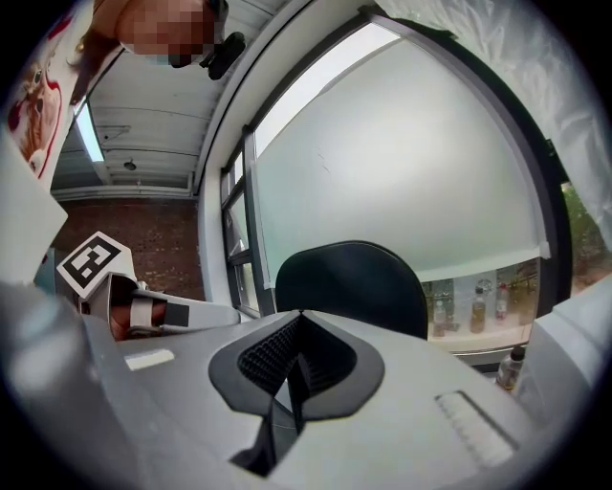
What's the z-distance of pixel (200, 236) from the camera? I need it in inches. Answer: About 82.8 in
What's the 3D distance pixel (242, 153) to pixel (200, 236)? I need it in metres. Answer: About 1.577 m
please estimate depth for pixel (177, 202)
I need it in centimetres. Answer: About 220.1 cm
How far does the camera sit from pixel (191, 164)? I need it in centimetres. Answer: About 191.6 cm
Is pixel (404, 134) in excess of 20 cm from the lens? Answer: Yes
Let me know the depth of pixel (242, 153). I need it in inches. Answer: About 51.4 in
